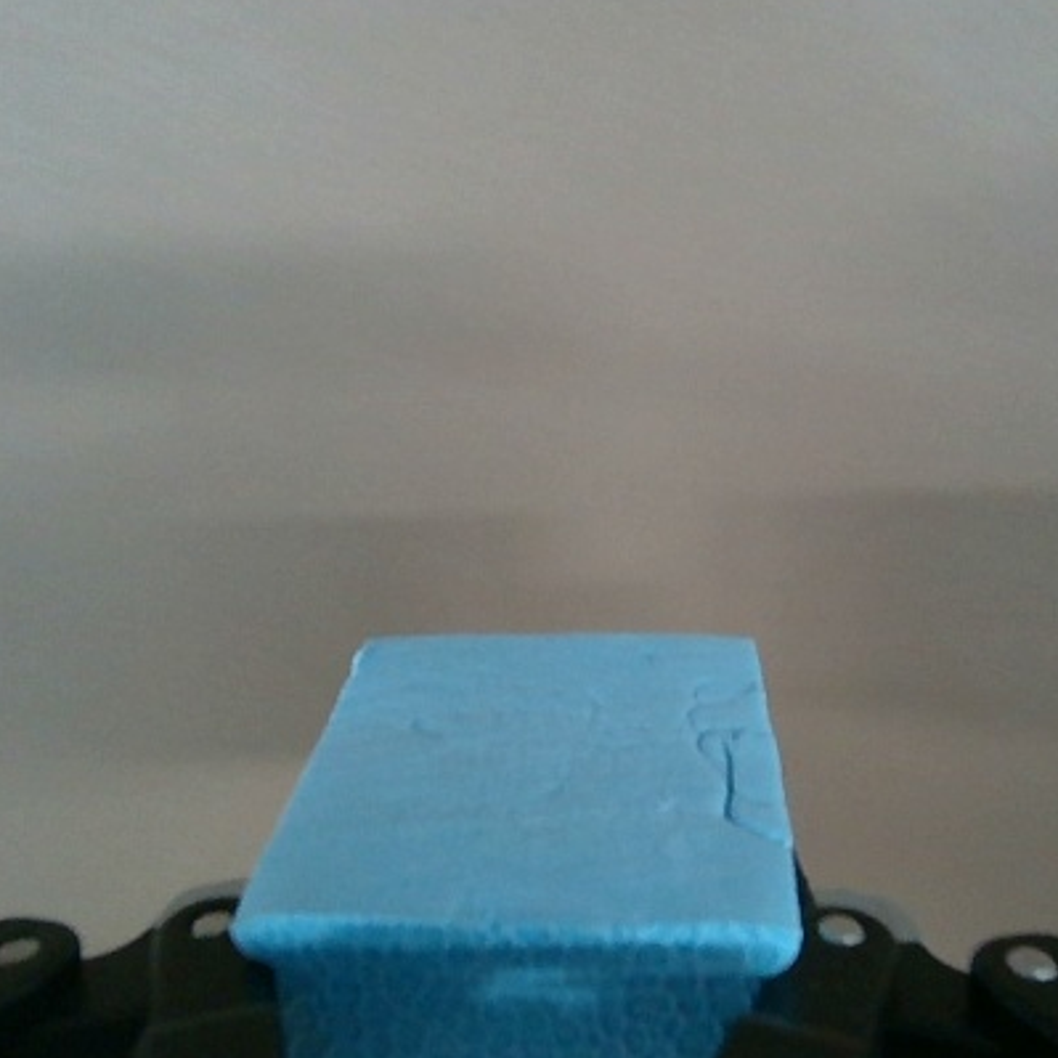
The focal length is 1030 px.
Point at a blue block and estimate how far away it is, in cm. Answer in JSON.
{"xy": [521, 897], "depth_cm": 10.6}
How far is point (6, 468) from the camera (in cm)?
27.0
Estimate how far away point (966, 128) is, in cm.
22.7
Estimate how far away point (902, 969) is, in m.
0.12
